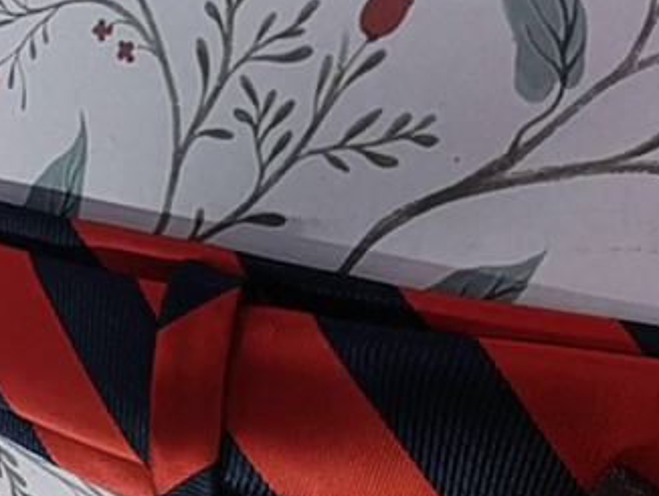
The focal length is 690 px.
is the camera less than 5 cm away from the point at 120,264 -> no
What is the distance between the camera and the point at 142,162? No need to be exact. Use a full sentence. -> The point at 142,162 sits 12 cm from the camera.
Measure the point at 243,124 to the point at 362,193, straight line. No need to be exact. Use a full sentence. -> The Euclidean distance from the point at 243,124 to the point at 362,193 measures 2 cm.
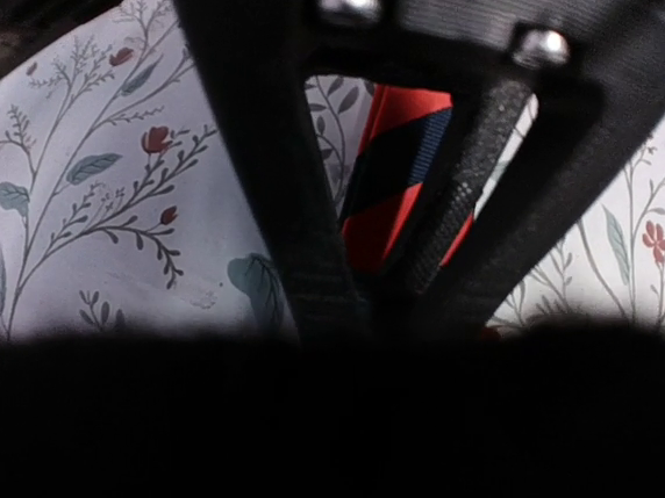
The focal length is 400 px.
is the camera less than 12 cm away from the point at 283,189 -> yes
What is the distance between the camera and the point at 179,304? No need to be exact. Use a full sentence. -> The point at 179,304 sits 11 cm from the camera.
Measure the point at 240,193 to the point at 551,265, straight line. No need to be exact. Use a full sentence. -> The Euclidean distance from the point at 240,193 to the point at 551,265 measures 10 cm.
